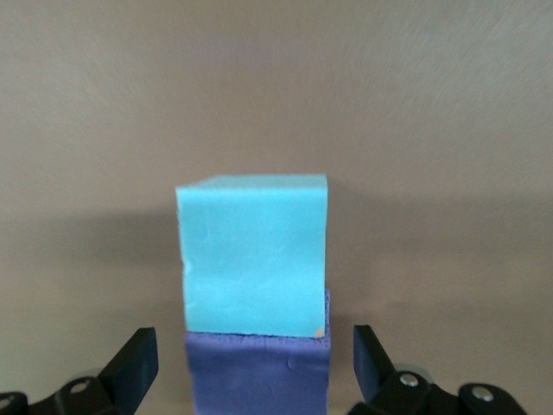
fingertips to the purple block: 2.8cm.
